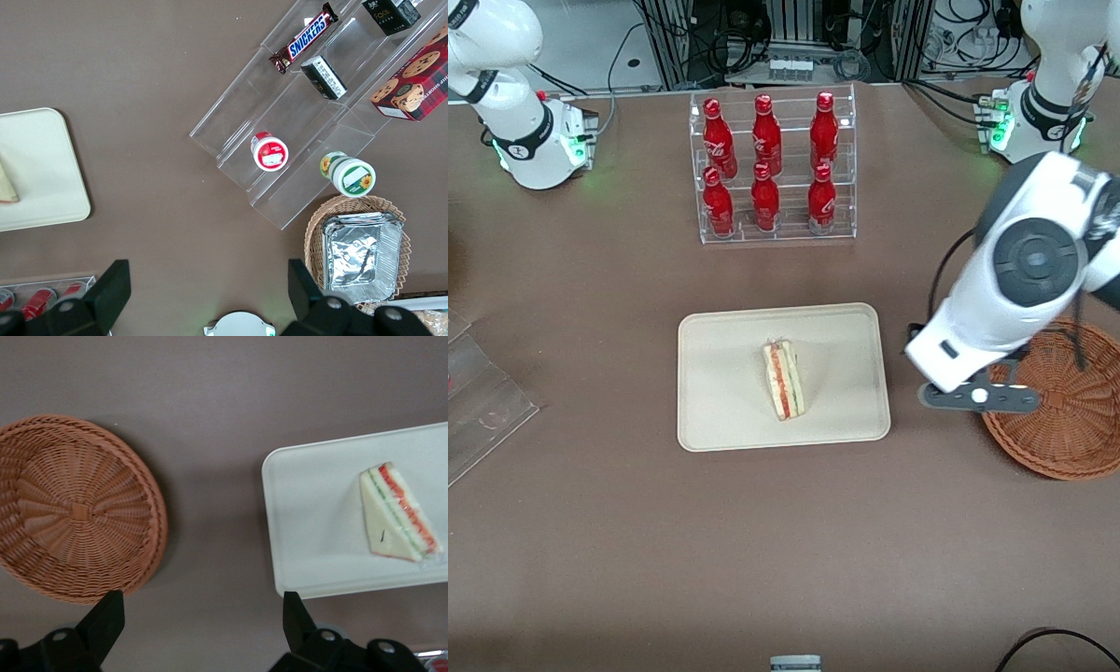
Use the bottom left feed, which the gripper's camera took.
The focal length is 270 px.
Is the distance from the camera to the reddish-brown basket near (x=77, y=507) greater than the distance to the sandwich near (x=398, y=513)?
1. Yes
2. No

1.

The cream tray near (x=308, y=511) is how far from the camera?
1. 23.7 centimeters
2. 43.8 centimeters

2.

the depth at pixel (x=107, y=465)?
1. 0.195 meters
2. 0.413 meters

2.

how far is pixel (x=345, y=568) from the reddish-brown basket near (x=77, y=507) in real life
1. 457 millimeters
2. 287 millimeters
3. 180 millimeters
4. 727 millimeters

1.

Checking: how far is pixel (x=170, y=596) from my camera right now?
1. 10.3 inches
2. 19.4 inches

2.

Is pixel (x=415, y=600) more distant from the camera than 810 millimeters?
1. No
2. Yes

1.

